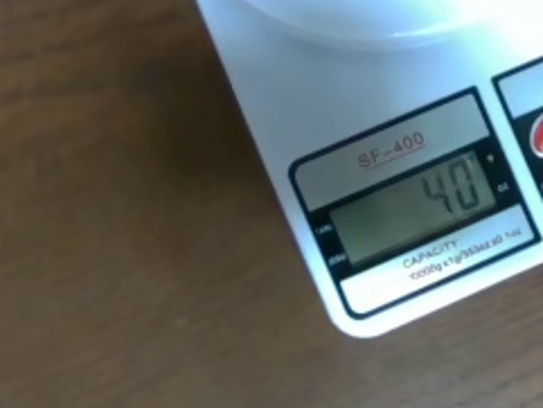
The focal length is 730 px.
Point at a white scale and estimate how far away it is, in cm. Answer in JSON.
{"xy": [490, 113], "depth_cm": 24.3}
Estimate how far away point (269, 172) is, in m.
0.238
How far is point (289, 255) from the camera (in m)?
0.255
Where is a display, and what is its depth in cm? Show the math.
Position in the image: (444, 194)
Opposite edges: (342, 239), (484, 177)
Size in pixels = √((484 − 342)² + (239 − 177)²) = 155 px
Physical size ≈ 5.1 cm
Depth = focal length × physical size ÷ size in pixels = 730 × 5.1 ÷ 155 = 24.0 cm
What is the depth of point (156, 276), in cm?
25.3
